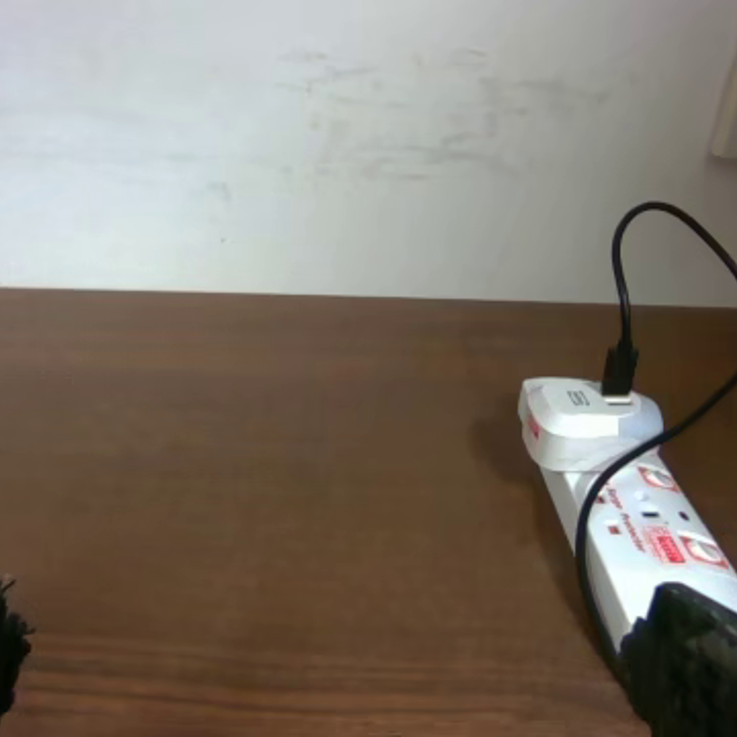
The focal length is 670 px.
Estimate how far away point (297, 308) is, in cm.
60.7
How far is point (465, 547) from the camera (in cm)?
34.5
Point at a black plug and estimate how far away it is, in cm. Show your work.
Position in the image: (619, 361)
Opposite edges: (613, 402), (625, 340)
Apparent span = √((625 − 613)² + (402 − 340)²) = 63 px
Actual span ≈ 3.5 cm
Distance = focal length × actual span ÷ apparent span = 670 × 3.5 ÷ 63 = 37.2 cm
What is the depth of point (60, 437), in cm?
42.0
